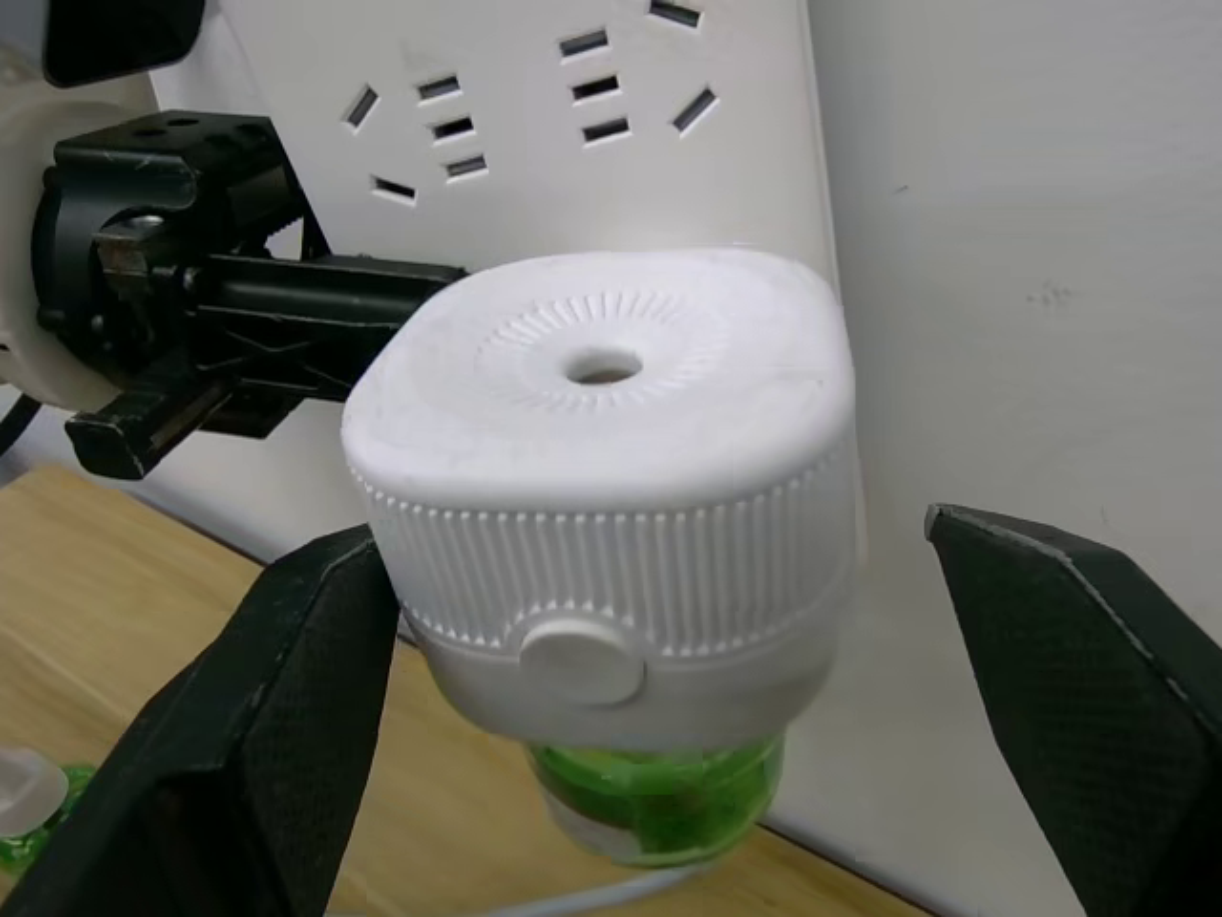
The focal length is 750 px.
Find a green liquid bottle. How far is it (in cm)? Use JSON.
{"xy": [657, 797], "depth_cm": 10.1}
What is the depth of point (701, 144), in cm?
11.7
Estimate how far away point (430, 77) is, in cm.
11.9
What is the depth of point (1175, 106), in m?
0.111
